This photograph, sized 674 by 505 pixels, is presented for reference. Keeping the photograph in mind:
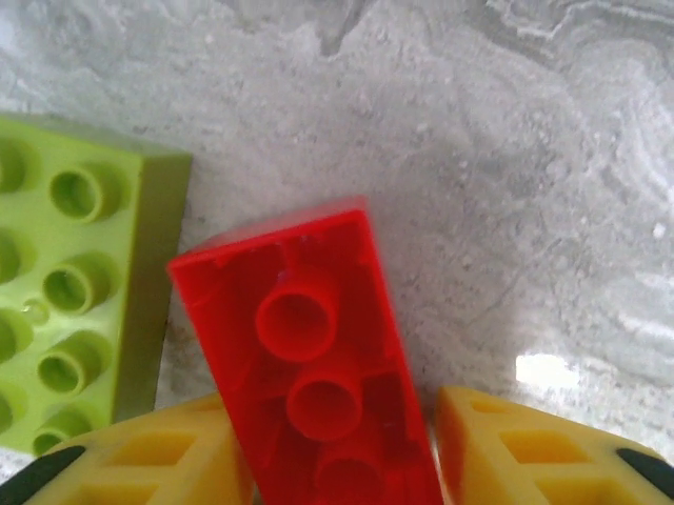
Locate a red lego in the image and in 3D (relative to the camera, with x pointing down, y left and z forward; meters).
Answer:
[305, 358], at (0.016, 0.006, 0.064)

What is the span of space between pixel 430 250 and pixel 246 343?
0.040 metres

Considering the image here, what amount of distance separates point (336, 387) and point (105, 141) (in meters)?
0.057

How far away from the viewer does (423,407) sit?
94 mm

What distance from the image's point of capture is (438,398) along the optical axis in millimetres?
84

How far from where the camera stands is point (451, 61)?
0.075m

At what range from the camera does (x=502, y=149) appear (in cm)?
7.8

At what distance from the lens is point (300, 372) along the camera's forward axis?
6.8 centimetres

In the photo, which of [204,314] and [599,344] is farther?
[599,344]

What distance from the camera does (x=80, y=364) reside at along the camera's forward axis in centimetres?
7.0

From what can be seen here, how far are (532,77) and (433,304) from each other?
47mm

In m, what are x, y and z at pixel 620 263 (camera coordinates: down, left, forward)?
(0.002, -0.056, 0.082)

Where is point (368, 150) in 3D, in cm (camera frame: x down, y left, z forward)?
(-2.0, -0.5, 8.0)

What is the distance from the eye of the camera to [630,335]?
0.086 metres

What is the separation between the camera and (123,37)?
0.078 m

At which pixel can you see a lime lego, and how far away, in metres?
(74, 284), 0.070 metres

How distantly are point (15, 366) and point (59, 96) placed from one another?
53mm
